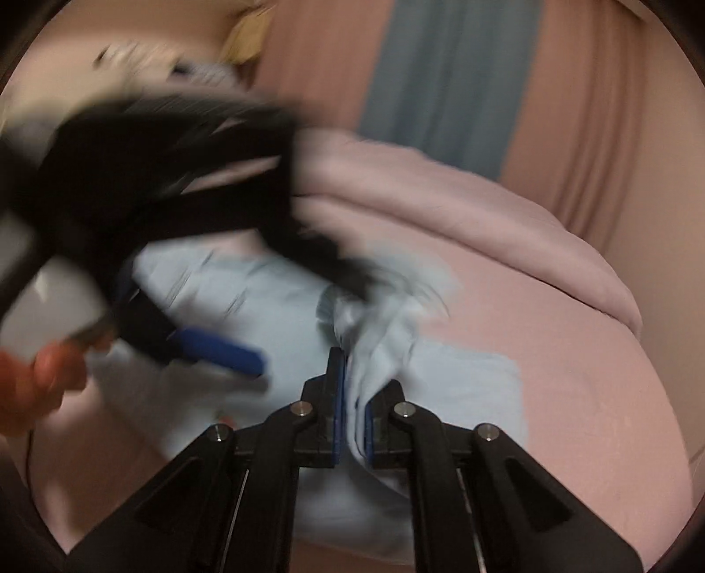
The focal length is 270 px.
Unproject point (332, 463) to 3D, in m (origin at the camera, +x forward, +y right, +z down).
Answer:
(0.070, -0.005, 0.051)

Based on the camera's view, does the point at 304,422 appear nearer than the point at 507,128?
Yes

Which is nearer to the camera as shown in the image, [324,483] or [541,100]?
[324,483]

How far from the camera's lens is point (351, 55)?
94.3 cm

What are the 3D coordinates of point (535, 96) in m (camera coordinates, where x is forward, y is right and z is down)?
(0.697, 0.748, -0.783)

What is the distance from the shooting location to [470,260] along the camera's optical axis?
1.422ft

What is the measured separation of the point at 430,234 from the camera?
1.576 feet

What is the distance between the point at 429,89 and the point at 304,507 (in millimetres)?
1304

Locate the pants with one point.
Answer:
[463, 388]

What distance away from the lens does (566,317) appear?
0.352 m

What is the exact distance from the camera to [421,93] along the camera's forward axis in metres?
0.925

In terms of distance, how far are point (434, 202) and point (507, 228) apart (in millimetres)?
141

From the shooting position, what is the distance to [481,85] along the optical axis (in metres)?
0.787

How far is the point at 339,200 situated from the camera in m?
0.509

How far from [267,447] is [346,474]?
0.091 meters

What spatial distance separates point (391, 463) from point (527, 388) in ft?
0.736

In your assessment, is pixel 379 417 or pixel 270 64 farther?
pixel 270 64

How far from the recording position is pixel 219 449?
0.209 feet
